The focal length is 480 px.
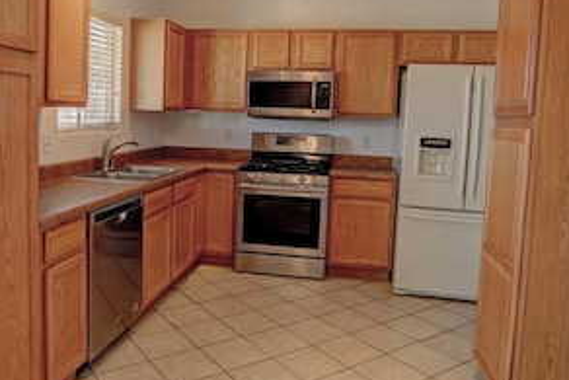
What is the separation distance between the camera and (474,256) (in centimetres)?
393

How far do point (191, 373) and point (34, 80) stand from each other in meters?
1.72

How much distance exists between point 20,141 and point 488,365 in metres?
2.44

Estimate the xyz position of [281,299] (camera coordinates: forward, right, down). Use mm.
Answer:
(3791, -46, 820)

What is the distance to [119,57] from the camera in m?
3.92

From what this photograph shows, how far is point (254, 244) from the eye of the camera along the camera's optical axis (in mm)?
4302

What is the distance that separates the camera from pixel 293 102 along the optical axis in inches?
172

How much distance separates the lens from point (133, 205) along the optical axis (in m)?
2.87

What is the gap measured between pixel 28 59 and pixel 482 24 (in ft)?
13.5

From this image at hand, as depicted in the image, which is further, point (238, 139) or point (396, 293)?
point (238, 139)

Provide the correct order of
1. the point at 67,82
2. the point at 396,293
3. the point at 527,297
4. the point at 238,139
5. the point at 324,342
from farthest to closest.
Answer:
the point at 238,139 → the point at 396,293 → the point at 324,342 → the point at 67,82 → the point at 527,297

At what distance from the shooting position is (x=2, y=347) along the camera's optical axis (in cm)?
183

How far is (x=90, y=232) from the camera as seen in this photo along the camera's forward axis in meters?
2.43

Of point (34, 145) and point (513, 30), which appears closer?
point (34, 145)

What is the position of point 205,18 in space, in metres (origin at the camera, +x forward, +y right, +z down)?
(4.80, -0.84, -1.79)

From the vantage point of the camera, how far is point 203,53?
451cm

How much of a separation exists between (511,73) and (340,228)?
2208mm

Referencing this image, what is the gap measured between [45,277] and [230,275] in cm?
226

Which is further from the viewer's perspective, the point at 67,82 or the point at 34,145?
the point at 67,82

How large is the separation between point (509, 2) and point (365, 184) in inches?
80.5

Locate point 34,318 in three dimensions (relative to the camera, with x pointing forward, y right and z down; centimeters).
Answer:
(202, -108, 54)

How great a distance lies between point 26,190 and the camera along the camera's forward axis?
1894 mm

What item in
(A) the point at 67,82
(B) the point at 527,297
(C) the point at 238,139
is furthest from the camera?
(C) the point at 238,139
